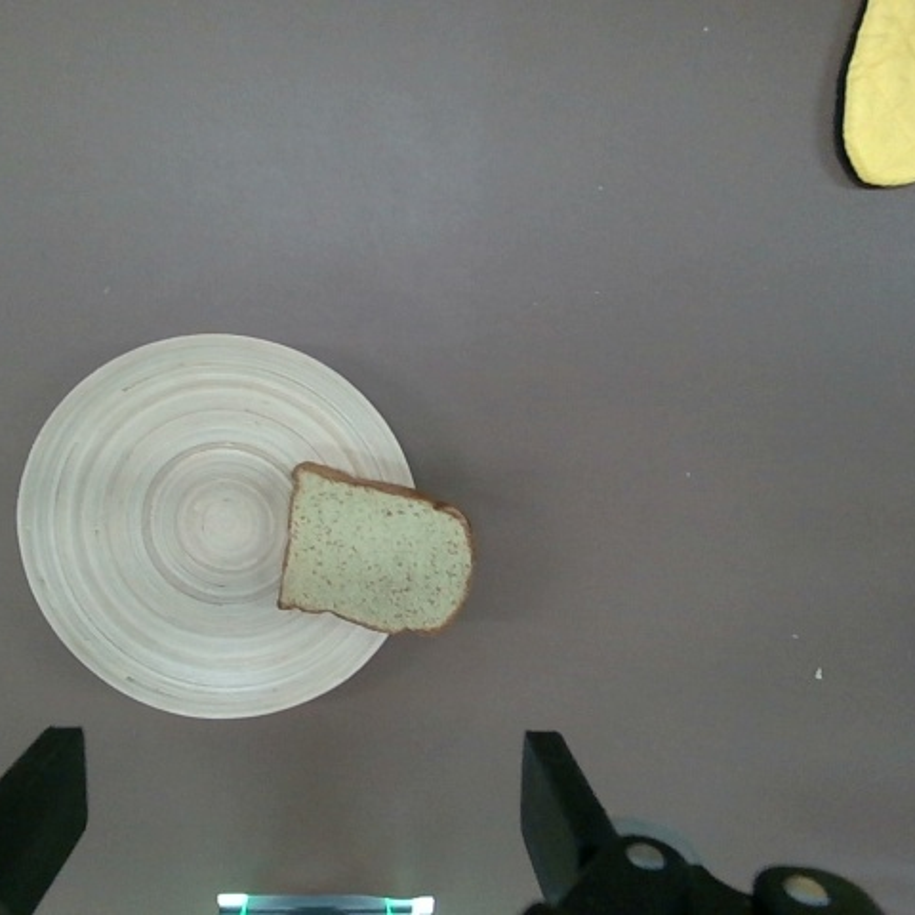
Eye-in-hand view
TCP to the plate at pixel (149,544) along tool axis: 41.4 centimeters.
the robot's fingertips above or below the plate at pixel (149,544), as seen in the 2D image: Below.
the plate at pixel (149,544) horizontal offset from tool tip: Left by 15.1 centimeters.
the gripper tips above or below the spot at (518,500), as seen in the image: Below.
